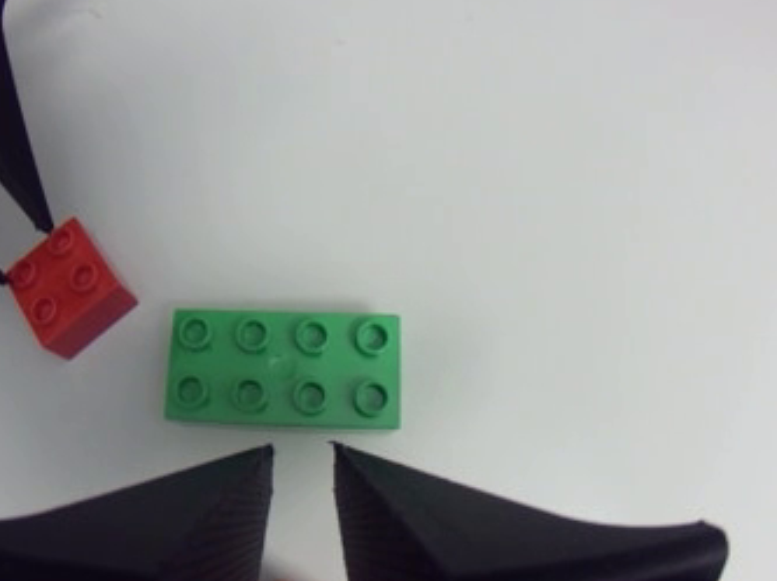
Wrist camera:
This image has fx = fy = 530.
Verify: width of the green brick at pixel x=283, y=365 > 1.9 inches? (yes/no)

No

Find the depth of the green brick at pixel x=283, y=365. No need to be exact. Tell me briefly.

The green brick at pixel x=283, y=365 has a depth from the camera of 6 inches.

